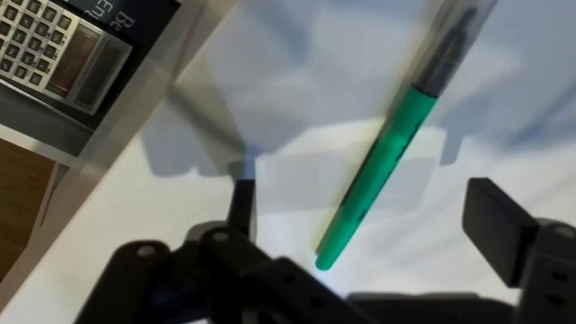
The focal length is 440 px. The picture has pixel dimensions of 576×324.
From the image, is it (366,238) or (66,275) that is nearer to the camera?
(66,275)

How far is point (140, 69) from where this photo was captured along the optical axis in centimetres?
27.0

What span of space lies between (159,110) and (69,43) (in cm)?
22.7

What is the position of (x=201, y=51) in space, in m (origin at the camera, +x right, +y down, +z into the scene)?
(-0.027, -0.034, 0.134)

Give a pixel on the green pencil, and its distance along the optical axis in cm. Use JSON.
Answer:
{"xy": [375, 176], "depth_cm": 17.2}

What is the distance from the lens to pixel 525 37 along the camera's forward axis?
0.518ft

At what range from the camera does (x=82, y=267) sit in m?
0.175

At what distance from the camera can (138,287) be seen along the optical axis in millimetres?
97

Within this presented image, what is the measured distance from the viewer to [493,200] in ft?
0.465

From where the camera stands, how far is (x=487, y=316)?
9.2 centimetres

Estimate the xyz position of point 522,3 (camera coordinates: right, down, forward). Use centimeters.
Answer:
(8.0, -5.5, 14.9)

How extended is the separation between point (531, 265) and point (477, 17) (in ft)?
0.276

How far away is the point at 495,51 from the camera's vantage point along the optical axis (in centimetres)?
15.8

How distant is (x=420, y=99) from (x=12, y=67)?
308mm

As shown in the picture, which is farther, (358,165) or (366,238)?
(366,238)

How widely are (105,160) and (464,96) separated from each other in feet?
0.455

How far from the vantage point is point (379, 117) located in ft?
0.539

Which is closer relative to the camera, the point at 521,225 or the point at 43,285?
the point at 521,225
